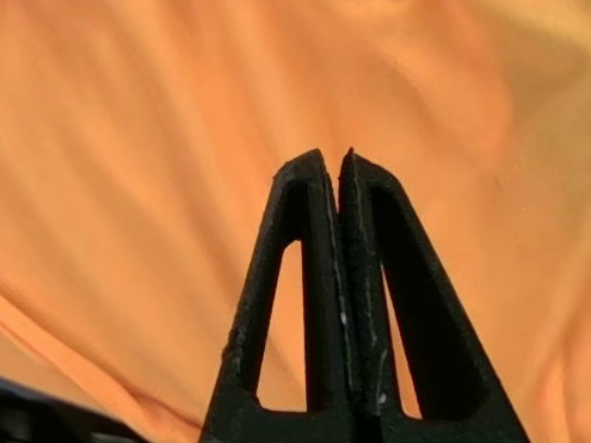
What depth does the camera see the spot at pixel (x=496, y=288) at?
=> 245 mm
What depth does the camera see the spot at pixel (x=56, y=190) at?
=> 277 mm
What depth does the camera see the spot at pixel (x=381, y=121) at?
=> 244 mm
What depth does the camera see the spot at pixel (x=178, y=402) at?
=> 297 mm
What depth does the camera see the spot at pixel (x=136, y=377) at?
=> 297 mm
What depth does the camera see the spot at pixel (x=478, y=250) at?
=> 244 mm
